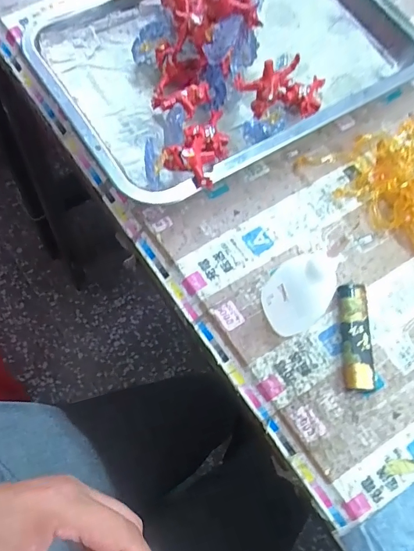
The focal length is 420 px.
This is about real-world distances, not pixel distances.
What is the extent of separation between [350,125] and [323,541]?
0.838 m

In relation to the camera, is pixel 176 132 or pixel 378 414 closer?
pixel 378 414

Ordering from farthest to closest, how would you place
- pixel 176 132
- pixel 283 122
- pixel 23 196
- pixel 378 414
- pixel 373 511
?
pixel 23 196, pixel 283 122, pixel 176 132, pixel 378 414, pixel 373 511

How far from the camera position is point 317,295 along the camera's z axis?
0.899 ft

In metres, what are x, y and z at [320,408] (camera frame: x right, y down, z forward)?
(0.078, 0.094, 0.293)

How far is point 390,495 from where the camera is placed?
27.1cm

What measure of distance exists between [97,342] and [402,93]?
78.2cm

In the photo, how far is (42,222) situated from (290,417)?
3.305ft

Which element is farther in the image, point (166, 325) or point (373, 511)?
point (166, 325)

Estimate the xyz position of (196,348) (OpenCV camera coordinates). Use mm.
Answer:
(-28, 184, 1013)

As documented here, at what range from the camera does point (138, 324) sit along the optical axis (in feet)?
3.397

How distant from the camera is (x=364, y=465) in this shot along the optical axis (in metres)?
0.279

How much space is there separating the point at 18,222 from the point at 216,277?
0.967m

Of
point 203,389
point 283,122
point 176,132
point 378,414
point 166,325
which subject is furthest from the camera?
point 166,325

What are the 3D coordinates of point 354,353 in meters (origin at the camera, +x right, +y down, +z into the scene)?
(0.101, 0.057, 0.302)

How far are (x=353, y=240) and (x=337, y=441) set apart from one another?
6.15 inches

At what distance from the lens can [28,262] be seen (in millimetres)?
1096

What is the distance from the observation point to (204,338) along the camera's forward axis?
1.035 ft

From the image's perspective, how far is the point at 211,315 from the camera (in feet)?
1.029

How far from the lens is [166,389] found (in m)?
0.545

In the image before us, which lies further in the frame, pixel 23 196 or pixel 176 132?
pixel 23 196

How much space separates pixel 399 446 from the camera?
0.289m

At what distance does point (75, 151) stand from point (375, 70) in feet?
0.908
